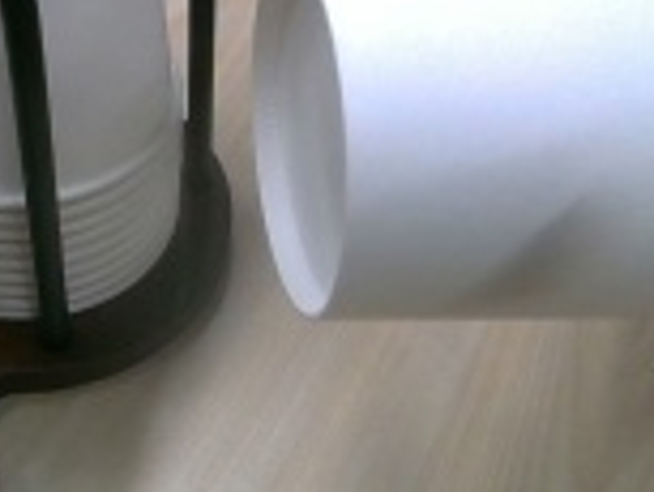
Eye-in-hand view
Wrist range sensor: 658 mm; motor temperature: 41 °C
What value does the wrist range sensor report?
The wrist range sensor reports 658 mm.

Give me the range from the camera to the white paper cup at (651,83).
11.6 cm

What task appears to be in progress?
Possibly handling white cups

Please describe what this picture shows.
The picture shows a white, hollow, rounded object lying on its side at the right, next to a dark holder with upright rods containing a stack of white cup-like objects, above a light wood-grain surface.

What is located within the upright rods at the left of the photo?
A stack of white, cup-like objects is within the upright rods.

